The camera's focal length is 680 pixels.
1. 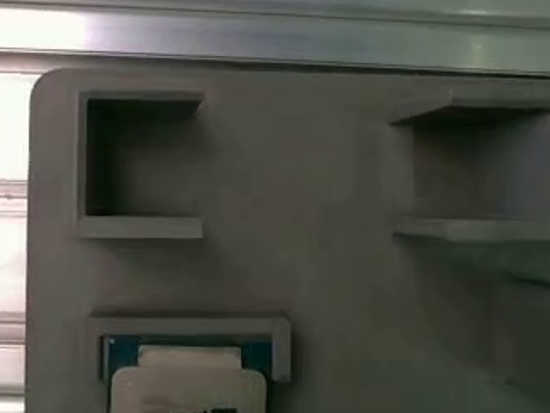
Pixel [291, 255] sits 20.6 cm from the camera.
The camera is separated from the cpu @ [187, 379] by 18.5 cm.
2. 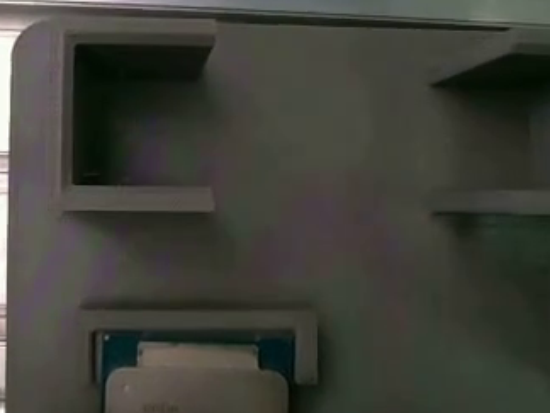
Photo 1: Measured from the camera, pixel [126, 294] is 19.6 cm away.
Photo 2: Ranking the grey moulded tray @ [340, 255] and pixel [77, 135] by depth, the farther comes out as the grey moulded tray @ [340, 255].
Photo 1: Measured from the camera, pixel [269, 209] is 20.4 cm away.
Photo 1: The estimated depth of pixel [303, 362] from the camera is 20.7 cm.
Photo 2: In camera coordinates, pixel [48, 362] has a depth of 16.4 cm.
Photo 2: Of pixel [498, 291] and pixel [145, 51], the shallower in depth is pixel [145, 51].
